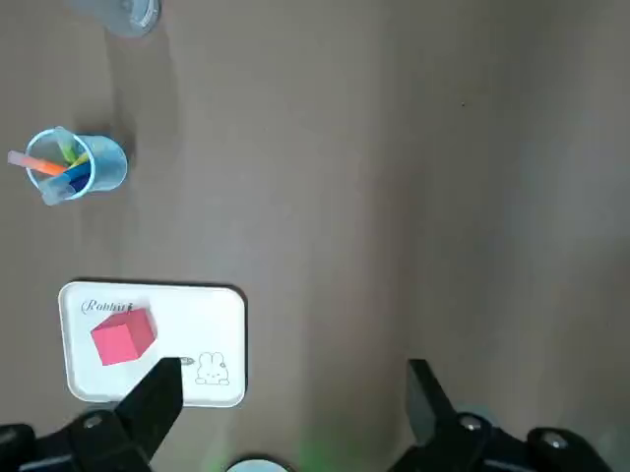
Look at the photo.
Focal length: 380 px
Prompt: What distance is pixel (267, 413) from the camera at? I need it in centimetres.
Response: 67.5

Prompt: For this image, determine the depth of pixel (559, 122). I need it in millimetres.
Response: 569

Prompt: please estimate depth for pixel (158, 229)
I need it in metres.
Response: 0.602

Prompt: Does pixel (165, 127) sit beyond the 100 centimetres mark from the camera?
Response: No

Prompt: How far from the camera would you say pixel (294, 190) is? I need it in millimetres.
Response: 590

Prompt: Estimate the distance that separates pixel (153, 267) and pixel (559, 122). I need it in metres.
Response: 0.669

